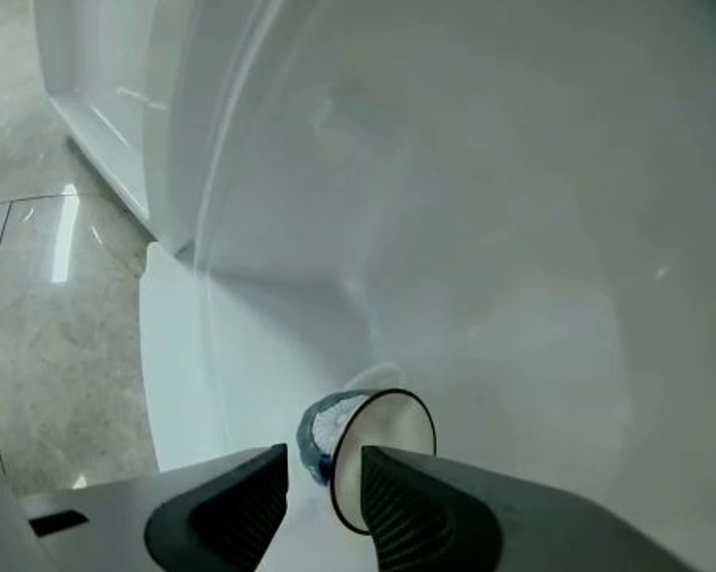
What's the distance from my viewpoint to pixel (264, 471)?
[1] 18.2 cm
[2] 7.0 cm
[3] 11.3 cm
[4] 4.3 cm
[2] 7.0 cm
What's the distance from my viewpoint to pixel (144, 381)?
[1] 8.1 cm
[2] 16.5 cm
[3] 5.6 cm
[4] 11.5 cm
[2] 16.5 cm
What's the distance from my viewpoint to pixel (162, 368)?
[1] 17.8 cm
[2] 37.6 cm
[1] 17.8 cm
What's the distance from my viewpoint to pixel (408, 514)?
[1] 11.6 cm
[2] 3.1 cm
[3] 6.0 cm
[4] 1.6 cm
[3] 6.0 cm
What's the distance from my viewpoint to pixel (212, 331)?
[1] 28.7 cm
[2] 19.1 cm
[2] 19.1 cm
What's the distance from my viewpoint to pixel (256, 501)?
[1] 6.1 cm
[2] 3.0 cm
[1] 6.1 cm
